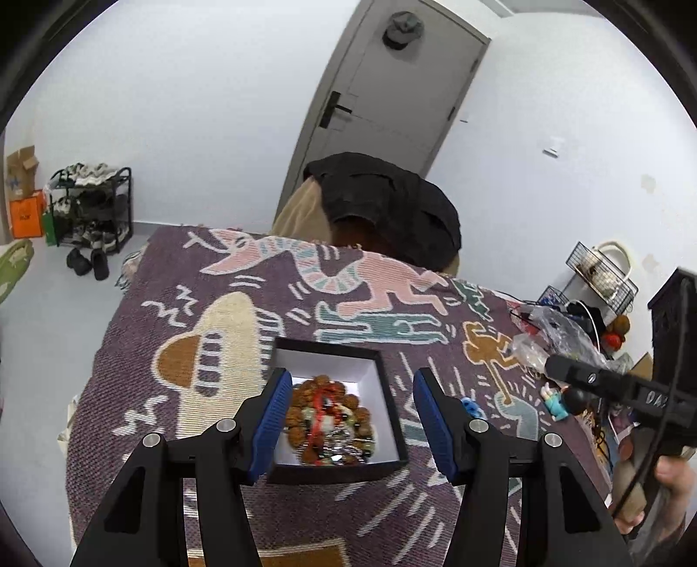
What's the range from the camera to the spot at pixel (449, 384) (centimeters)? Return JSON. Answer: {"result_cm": 34.4}
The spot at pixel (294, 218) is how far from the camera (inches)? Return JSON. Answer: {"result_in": 24.5}
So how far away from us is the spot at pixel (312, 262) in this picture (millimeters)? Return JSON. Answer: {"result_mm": 437}
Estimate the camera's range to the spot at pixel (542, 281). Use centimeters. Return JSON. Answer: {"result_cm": 89.4}
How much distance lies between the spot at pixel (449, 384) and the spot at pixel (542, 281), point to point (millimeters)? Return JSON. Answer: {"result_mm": 874}
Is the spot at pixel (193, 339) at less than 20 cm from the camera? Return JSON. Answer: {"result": false}
